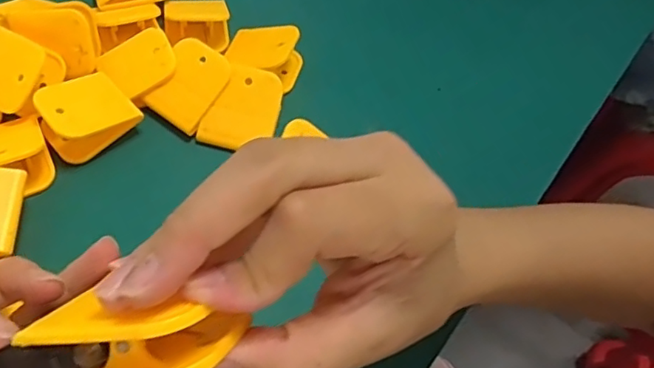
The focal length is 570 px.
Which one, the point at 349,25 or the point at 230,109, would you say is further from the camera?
the point at 349,25

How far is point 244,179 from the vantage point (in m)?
0.147

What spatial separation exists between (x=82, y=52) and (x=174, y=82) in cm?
6.3

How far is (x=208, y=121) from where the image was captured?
0.359m

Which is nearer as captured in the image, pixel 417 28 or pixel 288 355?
pixel 288 355

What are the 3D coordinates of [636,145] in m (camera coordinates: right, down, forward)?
(0.431, -0.061, 0.872)

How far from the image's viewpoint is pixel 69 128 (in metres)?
0.319

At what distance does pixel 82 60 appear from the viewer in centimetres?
35.1

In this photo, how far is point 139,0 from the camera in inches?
15.73

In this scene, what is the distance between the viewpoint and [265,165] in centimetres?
14.8

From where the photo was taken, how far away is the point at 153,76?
360 millimetres

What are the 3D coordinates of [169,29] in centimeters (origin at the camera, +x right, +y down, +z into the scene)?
(-11.8, -11.6, 40.4)

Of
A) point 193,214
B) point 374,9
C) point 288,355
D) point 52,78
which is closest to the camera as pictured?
point 193,214

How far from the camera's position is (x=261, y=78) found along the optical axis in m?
0.363

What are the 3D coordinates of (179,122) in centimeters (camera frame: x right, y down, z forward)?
(-9.7, -4.0, 35.7)

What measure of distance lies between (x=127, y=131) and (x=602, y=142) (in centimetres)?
73.2

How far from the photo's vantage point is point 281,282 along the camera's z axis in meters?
0.153

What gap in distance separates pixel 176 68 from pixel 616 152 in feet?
2.375

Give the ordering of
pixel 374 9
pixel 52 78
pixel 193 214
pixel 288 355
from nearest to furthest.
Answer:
pixel 193 214, pixel 288 355, pixel 52 78, pixel 374 9

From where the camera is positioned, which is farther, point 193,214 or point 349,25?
point 349,25

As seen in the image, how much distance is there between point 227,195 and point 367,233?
0.130 feet

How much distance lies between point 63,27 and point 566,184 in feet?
2.476

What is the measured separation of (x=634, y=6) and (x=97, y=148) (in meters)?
0.436
